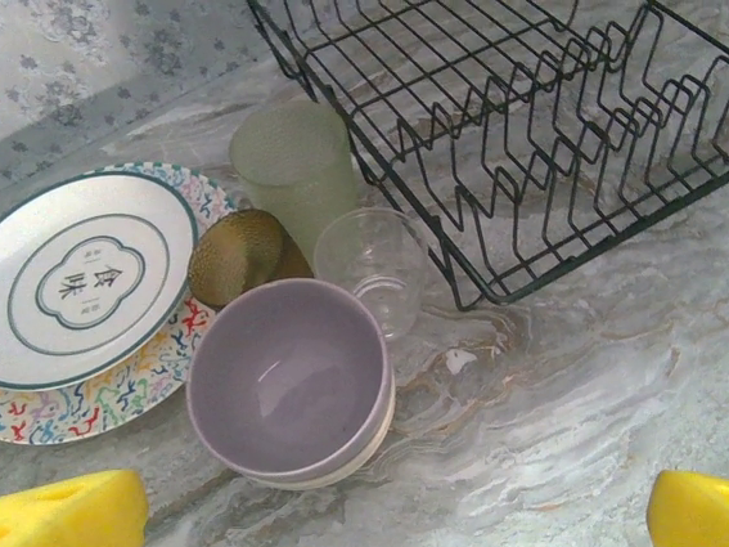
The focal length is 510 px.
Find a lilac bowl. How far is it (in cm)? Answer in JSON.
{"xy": [292, 376], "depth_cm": 33.4}
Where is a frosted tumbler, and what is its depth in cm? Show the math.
Pixel: (292, 147)
Opposite edges: (253, 114), (346, 211)
Apparent span = sqrt((346 - 253)^2 + (211 - 114)^2) = 134 px
Actual span: about 9.2 cm
Distance = focal length * actual span / apparent span = 510 * 9.2 / 134 = 35.0 cm
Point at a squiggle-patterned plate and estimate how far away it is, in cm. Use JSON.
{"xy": [89, 408], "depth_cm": 35.6}
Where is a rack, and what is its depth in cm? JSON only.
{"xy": [545, 134], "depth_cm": 46.6}
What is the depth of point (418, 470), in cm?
33.1
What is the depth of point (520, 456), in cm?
32.9
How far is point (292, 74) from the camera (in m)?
0.534
